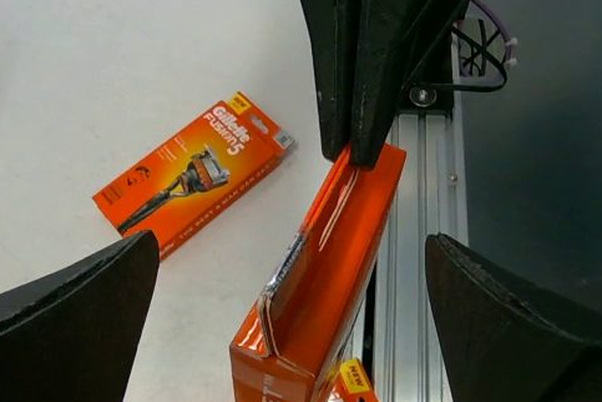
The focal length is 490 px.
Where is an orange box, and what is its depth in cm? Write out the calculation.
Location: (175, 191)
Edges: (121, 232), (269, 118)
Span in pixels = sqrt((269 - 121)^2 + (232 - 118)^2) = 187 px
True span ≈ 19.6 cm
Distance = focal length * true span / span in pixels = 490 * 19.6 / 187 = 51.4 cm
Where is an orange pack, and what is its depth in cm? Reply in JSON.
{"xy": [288, 347], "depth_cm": 12.7}
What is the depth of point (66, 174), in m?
0.56
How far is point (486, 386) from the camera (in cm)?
10.1
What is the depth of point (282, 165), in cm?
53.7
